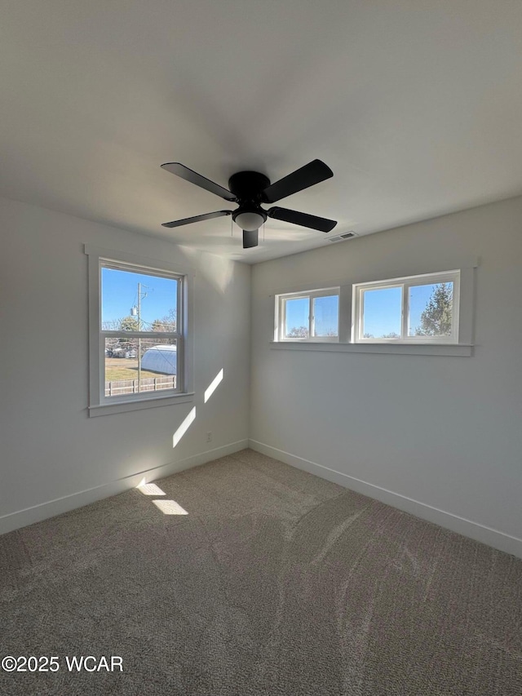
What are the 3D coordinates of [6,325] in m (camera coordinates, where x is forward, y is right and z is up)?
(2.32, -1.94, 0.17)

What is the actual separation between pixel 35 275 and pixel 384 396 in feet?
10.5

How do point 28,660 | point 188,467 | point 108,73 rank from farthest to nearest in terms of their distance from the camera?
point 188,467 → point 28,660 → point 108,73

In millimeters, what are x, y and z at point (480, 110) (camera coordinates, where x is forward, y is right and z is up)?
(1373, 991, 1070)

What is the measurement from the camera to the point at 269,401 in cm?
400

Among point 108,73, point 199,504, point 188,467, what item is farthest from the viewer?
point 188,467

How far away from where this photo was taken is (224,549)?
7.23 feet

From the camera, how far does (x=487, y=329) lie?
2320 mm

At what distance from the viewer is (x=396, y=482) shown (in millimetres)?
2822

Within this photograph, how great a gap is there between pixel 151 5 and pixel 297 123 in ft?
2.37

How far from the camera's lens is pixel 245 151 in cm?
167

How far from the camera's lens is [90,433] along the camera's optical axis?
2787mm

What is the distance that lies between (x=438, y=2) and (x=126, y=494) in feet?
12.2

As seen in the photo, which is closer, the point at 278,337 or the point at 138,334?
the point at 138,334

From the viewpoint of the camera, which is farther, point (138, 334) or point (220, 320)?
point (220, 320)

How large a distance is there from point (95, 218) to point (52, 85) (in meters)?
1.49

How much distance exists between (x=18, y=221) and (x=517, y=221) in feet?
12.2

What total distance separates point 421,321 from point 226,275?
2314 millimetres

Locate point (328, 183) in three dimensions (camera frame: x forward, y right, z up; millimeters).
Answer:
(2037, 450, 1096)

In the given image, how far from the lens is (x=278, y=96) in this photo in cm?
131

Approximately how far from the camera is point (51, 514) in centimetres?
256

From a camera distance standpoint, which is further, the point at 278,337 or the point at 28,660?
the point at 278,337

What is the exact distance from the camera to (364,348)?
3.03 metres
